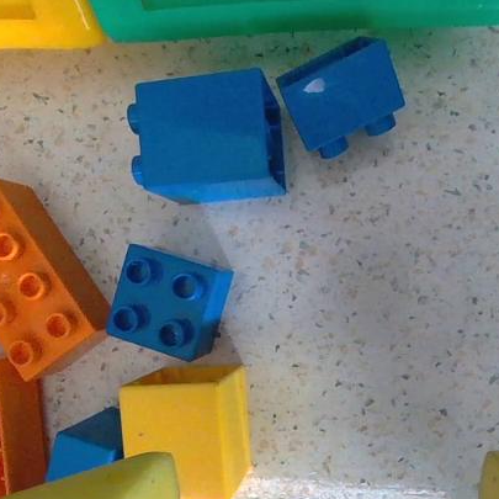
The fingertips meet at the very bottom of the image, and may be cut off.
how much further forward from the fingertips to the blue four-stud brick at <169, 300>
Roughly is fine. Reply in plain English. About 7 cm.
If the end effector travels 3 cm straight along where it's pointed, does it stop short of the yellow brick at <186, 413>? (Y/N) Y
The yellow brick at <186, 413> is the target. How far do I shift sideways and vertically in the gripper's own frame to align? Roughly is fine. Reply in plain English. Move 4 cm to the left and 2 cm down.
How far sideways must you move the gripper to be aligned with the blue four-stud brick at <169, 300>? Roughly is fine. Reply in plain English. 5 cm to the left, more or less.
